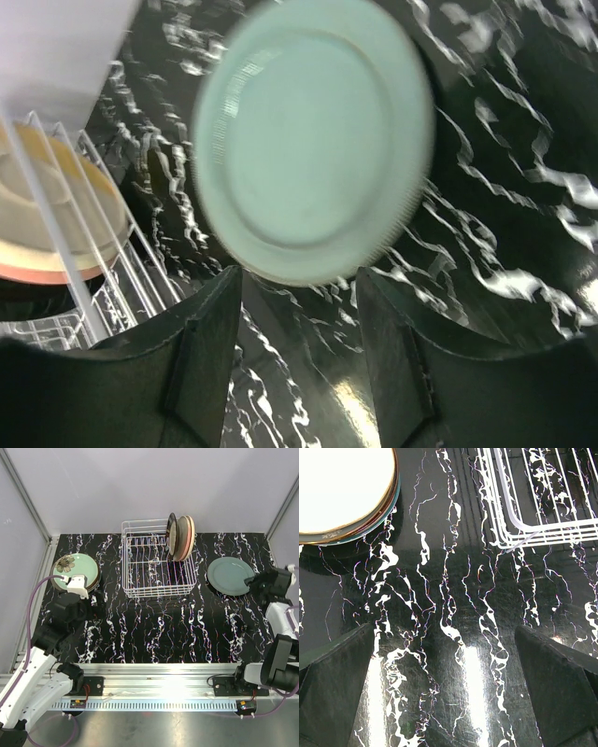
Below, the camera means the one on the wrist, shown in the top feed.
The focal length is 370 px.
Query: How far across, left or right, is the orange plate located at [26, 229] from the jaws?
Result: 0.237 m to the left.
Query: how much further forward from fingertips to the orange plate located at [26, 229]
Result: 0.121 m.
